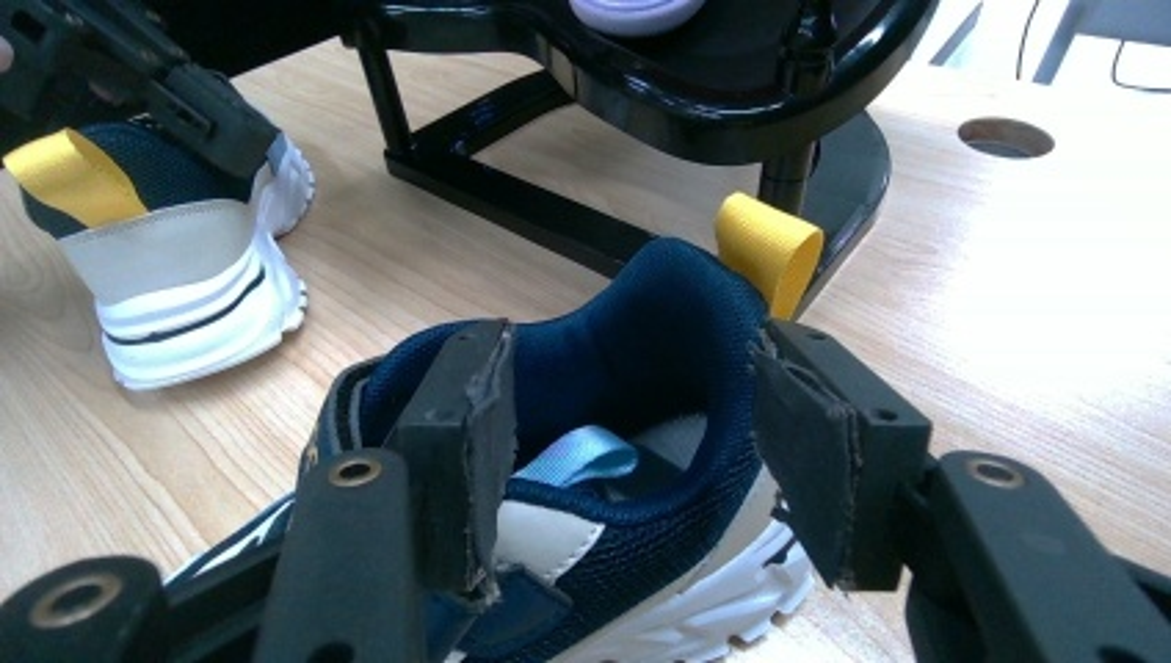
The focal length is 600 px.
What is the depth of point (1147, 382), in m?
0.225
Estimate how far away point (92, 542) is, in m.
0.212
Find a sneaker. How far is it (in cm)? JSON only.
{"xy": [164, 227], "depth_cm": 24.3}
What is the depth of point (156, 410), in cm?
25.3
